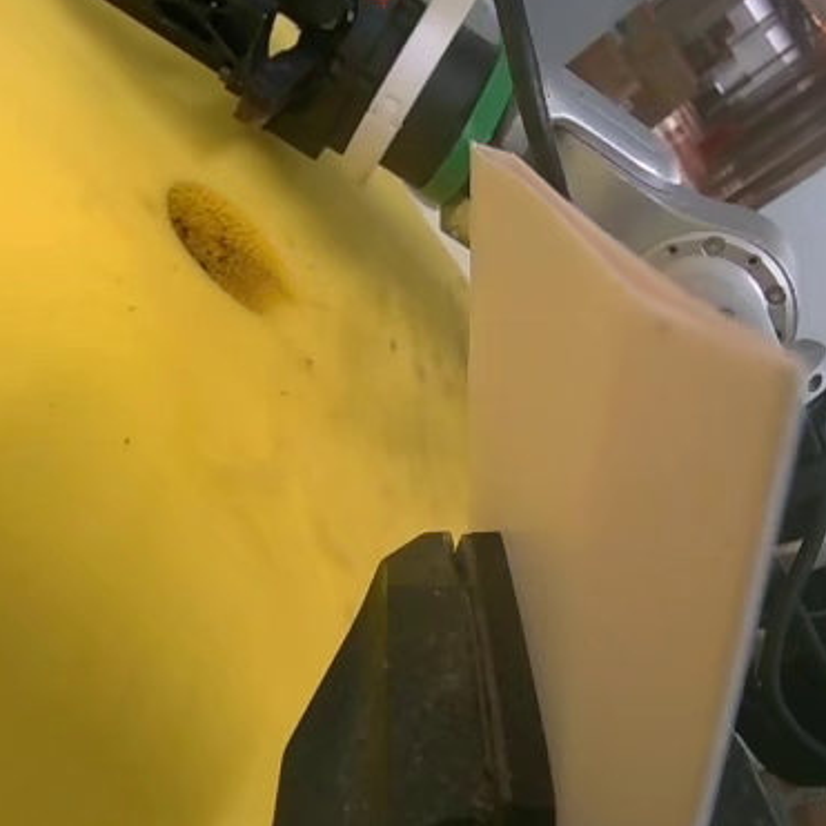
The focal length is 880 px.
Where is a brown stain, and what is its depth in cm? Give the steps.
Location: (214, 232)
Endpoints: (169, 188), (281, 300)
Span in the image = √((281 − 169)² + (300 − 188)²) = 158 px
Real span ≈ 3.9 cm
Distance from the camera = focal length × real span / span in the image = 880 × 3.9 / 158 = 21.7 cm
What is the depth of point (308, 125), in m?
0.261
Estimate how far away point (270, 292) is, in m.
0.234
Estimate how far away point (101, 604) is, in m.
0.147
